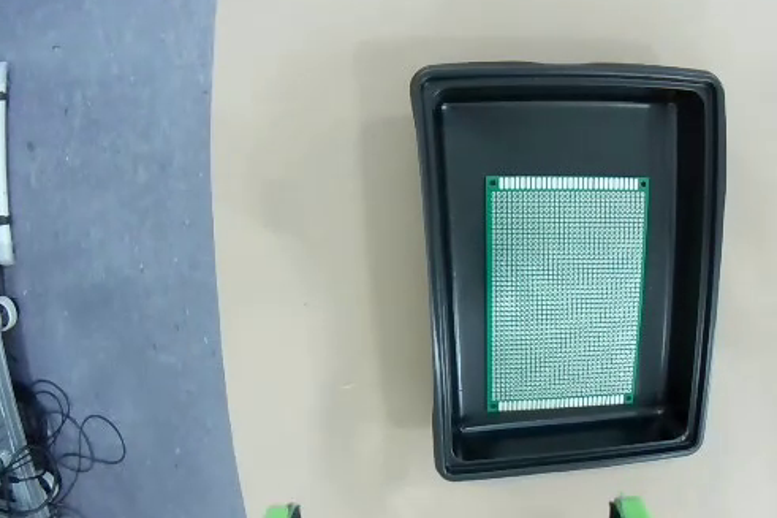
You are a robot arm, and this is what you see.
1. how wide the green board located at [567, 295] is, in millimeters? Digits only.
79
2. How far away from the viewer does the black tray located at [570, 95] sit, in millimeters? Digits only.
235
